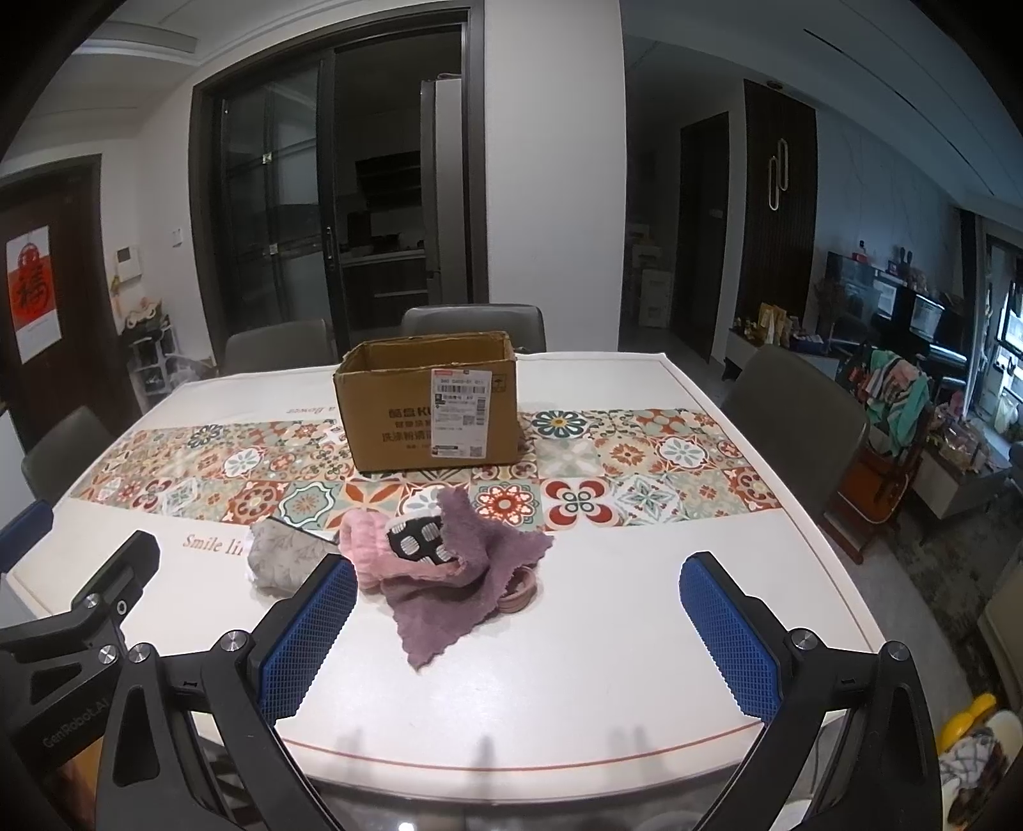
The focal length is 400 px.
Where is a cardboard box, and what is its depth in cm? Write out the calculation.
Location: (421, 402)
Endpoints: (339, 406), (516, 397)
Apparent span = √((516 − 339)² + (406 − 397)²) = 177 px
True span ≈ 22.6 cm
Depth = focal length × true span ÷ apparent span = 400 × 22.6 ÷ 177 = 51.1 cm
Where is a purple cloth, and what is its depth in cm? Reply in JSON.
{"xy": [435, 613], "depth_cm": 32.5}
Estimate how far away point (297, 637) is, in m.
0.072
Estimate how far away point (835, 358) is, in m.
2.064
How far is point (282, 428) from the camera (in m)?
0.644
